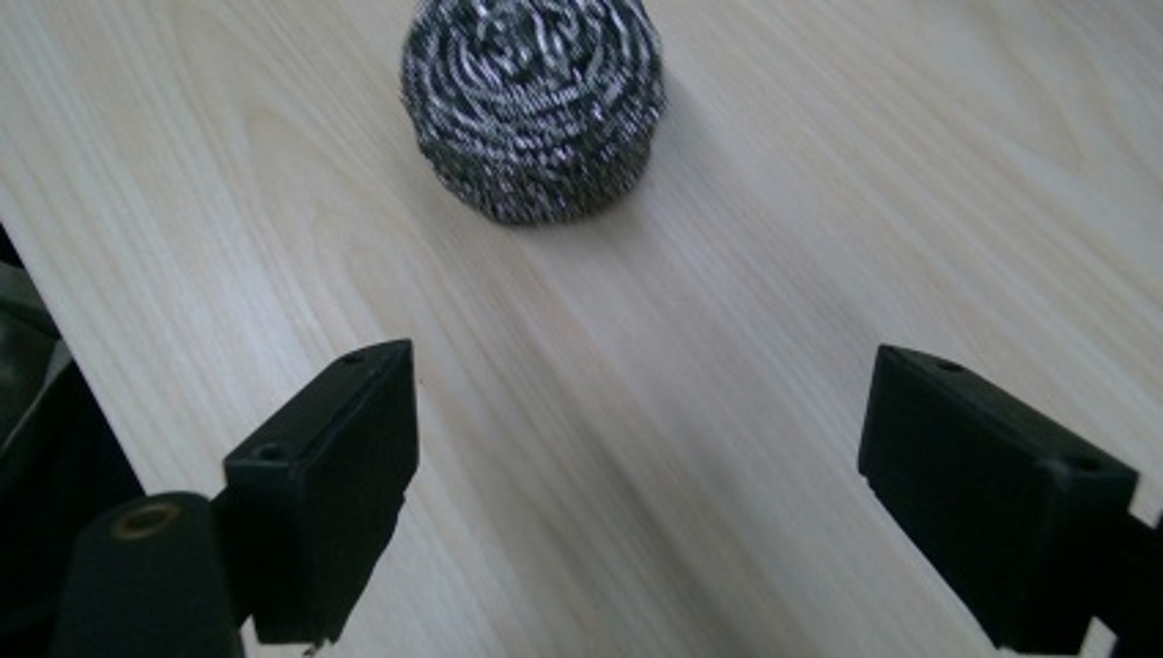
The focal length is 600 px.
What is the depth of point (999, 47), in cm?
16.2
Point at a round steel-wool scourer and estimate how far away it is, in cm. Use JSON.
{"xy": [536, 97], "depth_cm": 11.9}
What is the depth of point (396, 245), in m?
0.15
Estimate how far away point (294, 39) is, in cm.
16.6
